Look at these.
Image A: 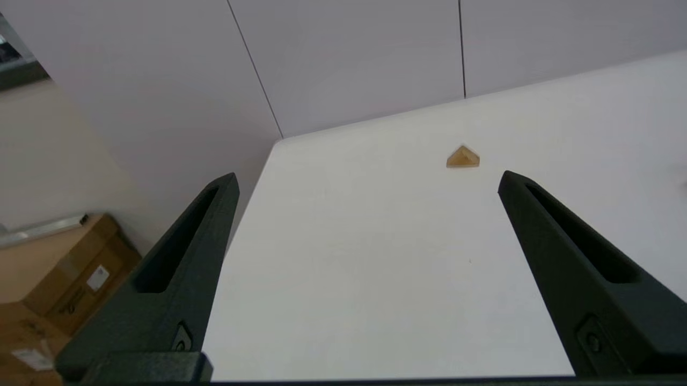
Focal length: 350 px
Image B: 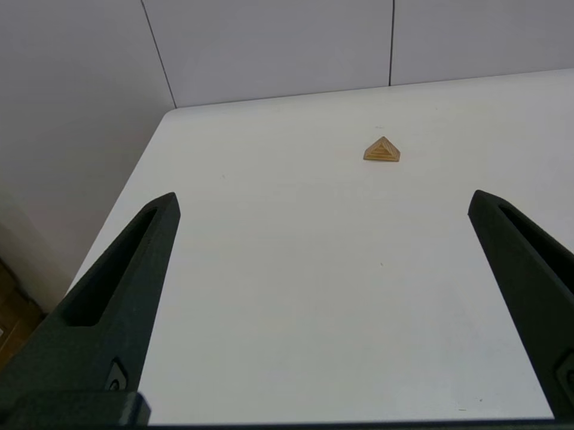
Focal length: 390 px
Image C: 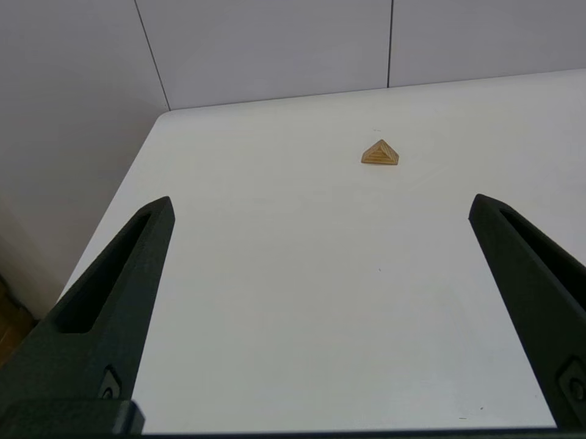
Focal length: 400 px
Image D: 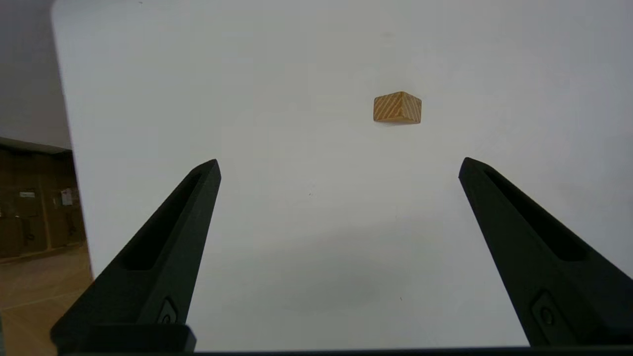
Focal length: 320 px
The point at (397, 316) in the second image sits 13.0 inches from the camera.
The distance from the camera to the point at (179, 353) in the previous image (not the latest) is 13.1 inches.
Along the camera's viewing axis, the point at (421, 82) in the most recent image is 13.1 inches out.
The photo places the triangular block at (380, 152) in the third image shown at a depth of 20.3 inches.
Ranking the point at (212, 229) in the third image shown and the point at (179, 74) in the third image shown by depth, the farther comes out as the point at (179, 74) in the third image shown.
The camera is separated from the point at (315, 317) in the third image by 13.6 inches.
